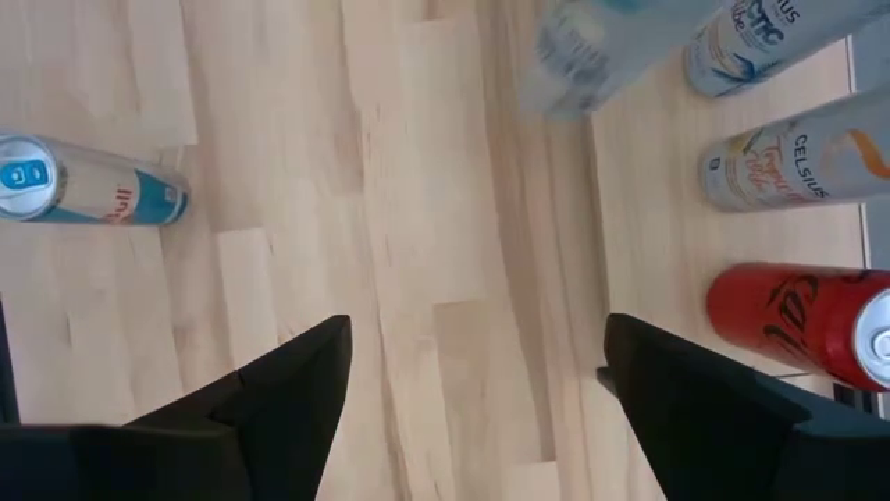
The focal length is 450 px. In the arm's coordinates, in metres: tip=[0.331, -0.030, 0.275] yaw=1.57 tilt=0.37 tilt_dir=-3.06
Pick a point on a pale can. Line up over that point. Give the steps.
Pale can: at (779, 159)
Spot straight below the gripper: (465, 277)
Error right in the picture ≈ 0.180 m
Error up in the picture ≈ 0.073 m
Picture right, in the arm's axes = (cos(yaw), sin(yaw)) = (cos(1.57), sin(1.57)) = (0.001, 1.000)
Picture up, in the arm's axes = (-sin(yaw), cos(yaw)) = (-1.000, 0.001)
Move = error right × picture right + error up × picture up = 0.180 × (0.001, 1.000) + 0.073 × (-1.000, 0.001) = (-0.073, 0.180) m
Target = tip + move = (0.331, -0.030) + (-0.073, 0.180) = (0.258, 0.150) m
Distance to move = √((-0.073)² + 0.180²) = 0.194 m
Already lined up (within 0.02 m)? 0.194 ≥ 0.02, so no
